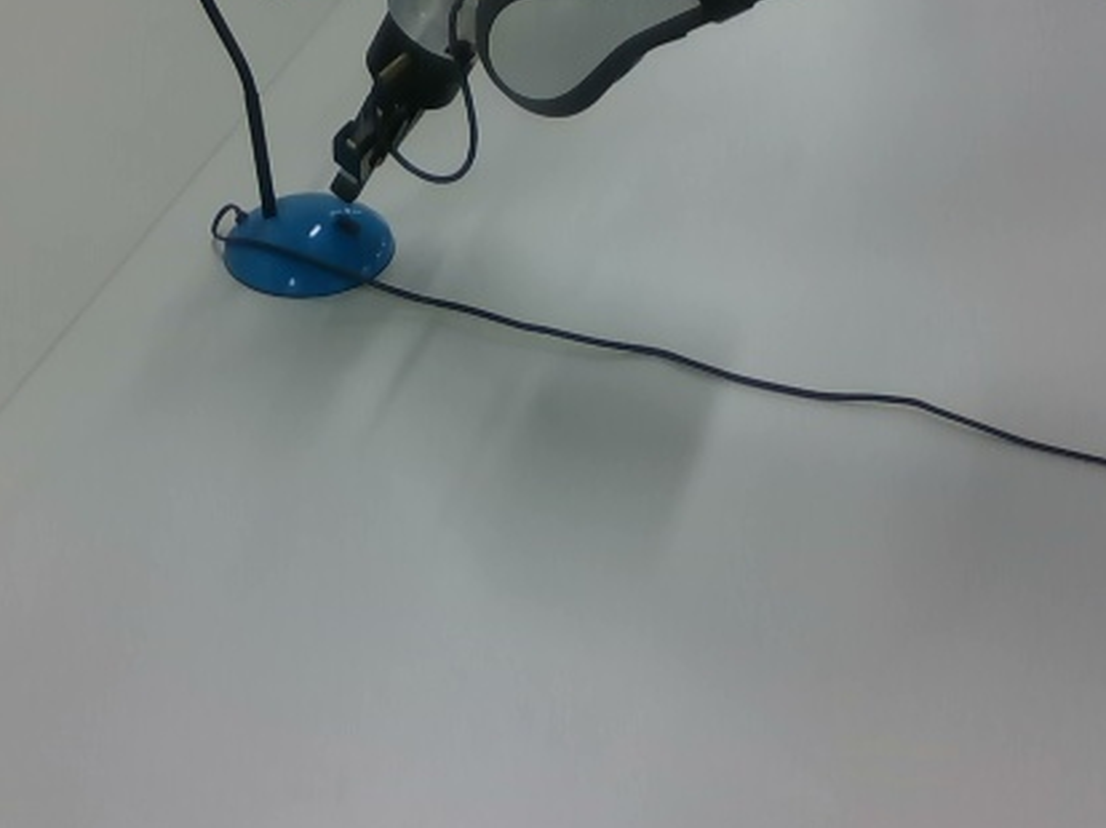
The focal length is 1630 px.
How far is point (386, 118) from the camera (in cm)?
120.0
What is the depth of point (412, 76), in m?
1.172
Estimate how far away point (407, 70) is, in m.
1.171
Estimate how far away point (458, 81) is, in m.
1.186
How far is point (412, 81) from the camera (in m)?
1.175
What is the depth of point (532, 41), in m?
1.000
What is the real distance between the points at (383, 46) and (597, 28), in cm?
22.9
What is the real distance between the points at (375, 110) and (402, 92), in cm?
2.9
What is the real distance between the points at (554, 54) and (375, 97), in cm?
22.3
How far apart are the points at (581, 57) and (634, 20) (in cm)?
4.0
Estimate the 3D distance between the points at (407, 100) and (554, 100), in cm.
18.7
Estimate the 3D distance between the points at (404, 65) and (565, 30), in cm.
19.9
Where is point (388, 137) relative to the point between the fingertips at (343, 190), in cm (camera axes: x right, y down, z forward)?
3.3, -3.3, -7.2
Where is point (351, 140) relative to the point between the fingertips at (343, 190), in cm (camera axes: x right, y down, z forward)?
0.4, -2.7, -10.5
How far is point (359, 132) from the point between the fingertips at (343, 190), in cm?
10.9
